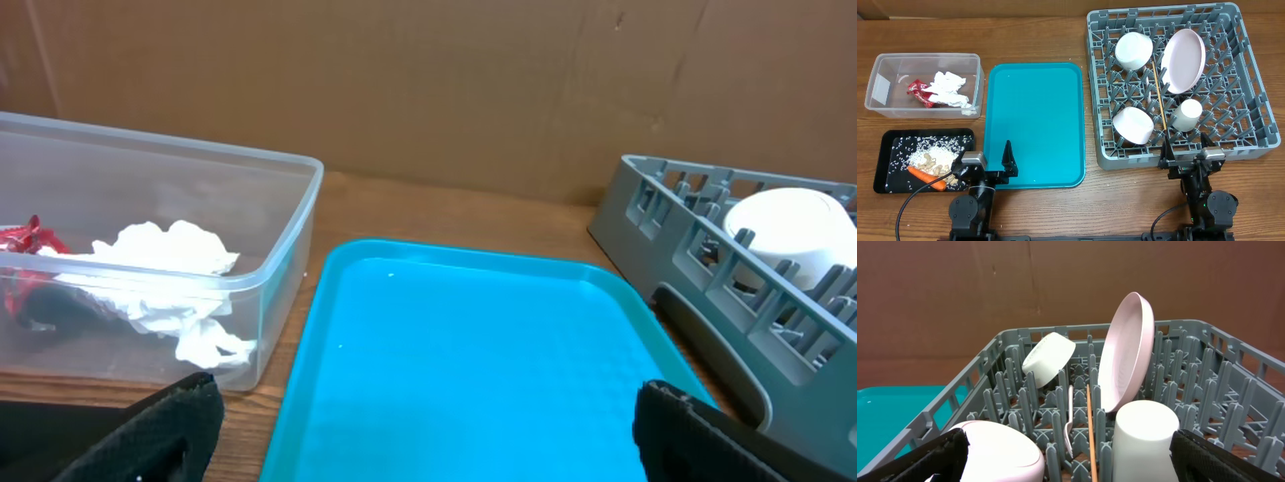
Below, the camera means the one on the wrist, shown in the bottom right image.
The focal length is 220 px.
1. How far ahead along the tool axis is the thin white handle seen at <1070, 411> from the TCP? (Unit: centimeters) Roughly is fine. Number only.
21
